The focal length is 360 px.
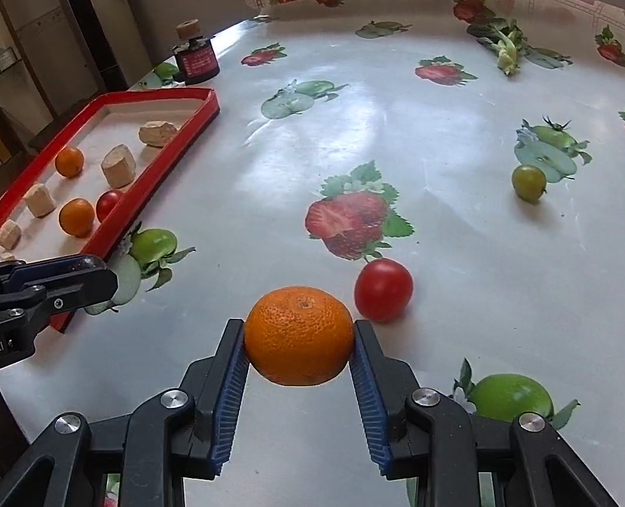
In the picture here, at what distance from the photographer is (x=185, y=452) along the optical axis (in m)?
0.07

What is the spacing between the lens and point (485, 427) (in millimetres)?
73

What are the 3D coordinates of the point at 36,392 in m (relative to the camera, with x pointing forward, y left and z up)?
(0.193, 0.198, -0.104)

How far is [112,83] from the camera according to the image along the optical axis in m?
1.68

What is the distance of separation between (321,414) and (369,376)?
0.10 meters

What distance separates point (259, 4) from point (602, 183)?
618 mm

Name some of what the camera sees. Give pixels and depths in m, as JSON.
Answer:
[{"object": "green tomato", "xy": [528, 182], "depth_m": 0.225}, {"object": "orange", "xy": [298, 335], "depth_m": 0.105}, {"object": "loose red tomato", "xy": [383, 289], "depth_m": 0.185}]

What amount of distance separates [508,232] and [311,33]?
486mm

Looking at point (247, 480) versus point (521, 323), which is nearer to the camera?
point (247, 480)

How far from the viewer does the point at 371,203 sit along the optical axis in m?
0.26

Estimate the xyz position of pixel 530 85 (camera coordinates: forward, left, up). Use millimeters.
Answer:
(339, -261, 194)

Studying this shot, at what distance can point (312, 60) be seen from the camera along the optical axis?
17.46 inches

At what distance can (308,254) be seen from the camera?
23.8 centimetres

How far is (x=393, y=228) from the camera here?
241 mm

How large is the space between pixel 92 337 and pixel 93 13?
6.487ft

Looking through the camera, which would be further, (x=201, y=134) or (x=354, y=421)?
(x=201, y=134)

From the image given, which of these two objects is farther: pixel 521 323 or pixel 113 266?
pixel 113 266

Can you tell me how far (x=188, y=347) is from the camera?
0.21 meters
